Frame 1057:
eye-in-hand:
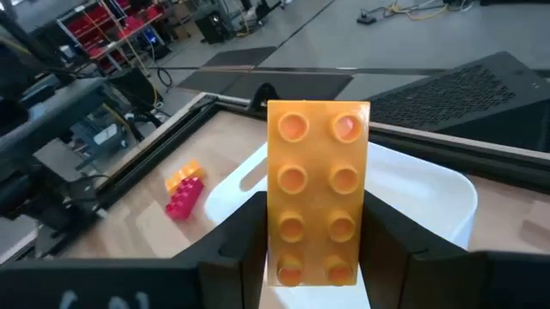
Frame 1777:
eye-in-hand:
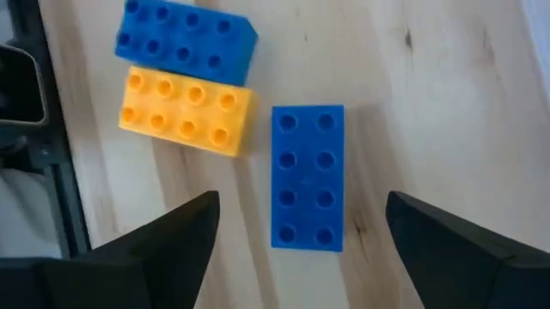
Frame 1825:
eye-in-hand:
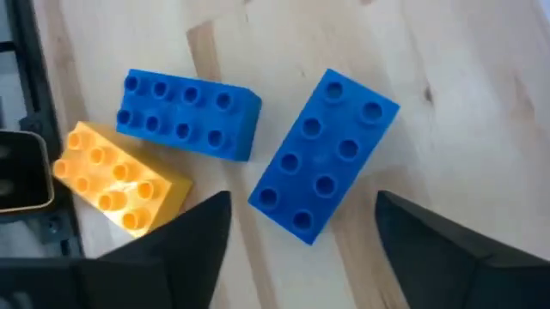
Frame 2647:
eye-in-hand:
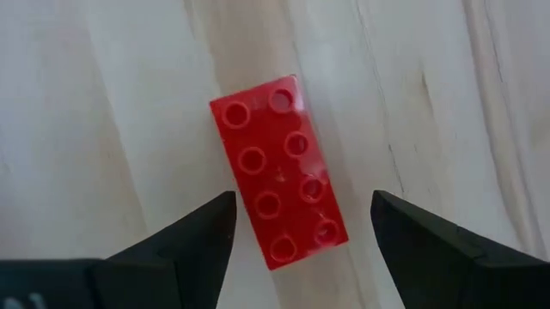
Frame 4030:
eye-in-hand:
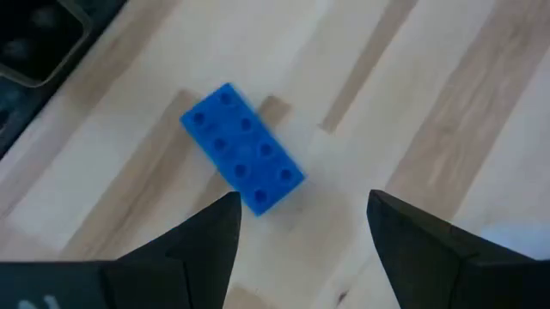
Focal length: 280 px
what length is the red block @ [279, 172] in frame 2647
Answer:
5.6 cm end to end.
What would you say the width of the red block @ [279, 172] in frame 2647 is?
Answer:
The red block @ [279, 172] in frame 2647: about 2.8 cm.
